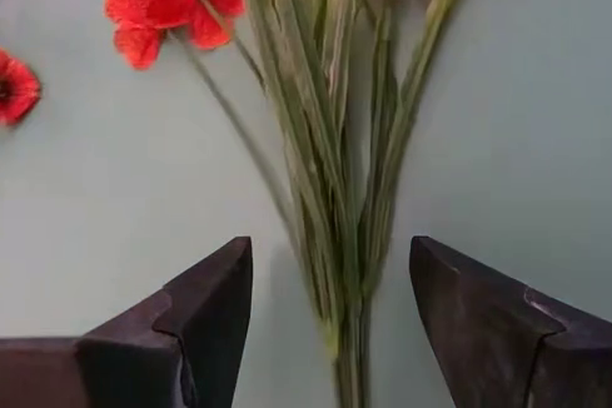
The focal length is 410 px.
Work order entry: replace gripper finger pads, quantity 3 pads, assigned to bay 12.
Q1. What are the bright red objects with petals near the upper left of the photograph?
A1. Red flowers

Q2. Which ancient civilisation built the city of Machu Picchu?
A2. Machu Picchu was built by the Inca civilisation in the fifteenth century.

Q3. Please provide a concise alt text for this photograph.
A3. Two dark gripper fingers are positioned on either side of a bunch of green stems, with red blooms near the upper left.

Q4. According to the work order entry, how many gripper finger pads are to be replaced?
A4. 3 pads

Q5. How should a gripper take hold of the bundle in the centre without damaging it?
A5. It should close slowly and apply only light, even pressure so that the bundle is not crushed.

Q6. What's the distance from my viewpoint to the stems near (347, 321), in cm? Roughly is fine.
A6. 12

